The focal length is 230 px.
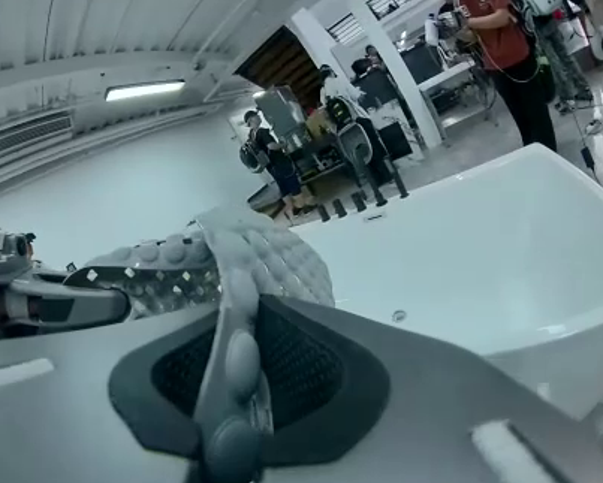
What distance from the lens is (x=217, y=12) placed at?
60.38 inches

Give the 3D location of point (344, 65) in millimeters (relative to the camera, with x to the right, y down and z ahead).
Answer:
(870, -2991, 3178)

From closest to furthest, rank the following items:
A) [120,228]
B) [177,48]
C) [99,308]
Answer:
[99,308] → [177,48] → [120,228]

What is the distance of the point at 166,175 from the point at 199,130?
3.798 feet

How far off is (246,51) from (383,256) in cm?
324.9

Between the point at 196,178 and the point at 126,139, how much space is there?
129.3 cm

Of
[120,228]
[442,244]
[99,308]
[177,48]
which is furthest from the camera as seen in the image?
[120,228]

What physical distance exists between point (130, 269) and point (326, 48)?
166.55 inches

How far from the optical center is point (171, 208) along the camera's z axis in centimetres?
302.3

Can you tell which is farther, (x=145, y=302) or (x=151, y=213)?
(x=151, y=213)

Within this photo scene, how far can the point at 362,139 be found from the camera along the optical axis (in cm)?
203.7

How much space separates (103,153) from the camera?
2.19 m

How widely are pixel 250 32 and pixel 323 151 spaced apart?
2.01m

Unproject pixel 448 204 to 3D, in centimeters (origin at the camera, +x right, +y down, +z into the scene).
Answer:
(55.0, -11.5, 78.6)

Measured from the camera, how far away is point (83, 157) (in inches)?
76.77

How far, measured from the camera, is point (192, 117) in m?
3.36

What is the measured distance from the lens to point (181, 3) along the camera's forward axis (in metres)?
1.14

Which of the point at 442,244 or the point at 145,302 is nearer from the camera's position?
the point at 145,302

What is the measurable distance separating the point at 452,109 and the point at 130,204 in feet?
14.43

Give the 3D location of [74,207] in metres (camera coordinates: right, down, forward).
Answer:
(-2.734, -0.259, 1.927)

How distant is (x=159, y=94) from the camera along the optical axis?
2.41m

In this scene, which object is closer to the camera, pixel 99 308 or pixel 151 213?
pixel 99 308

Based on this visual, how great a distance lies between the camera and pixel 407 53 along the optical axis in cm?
211.7
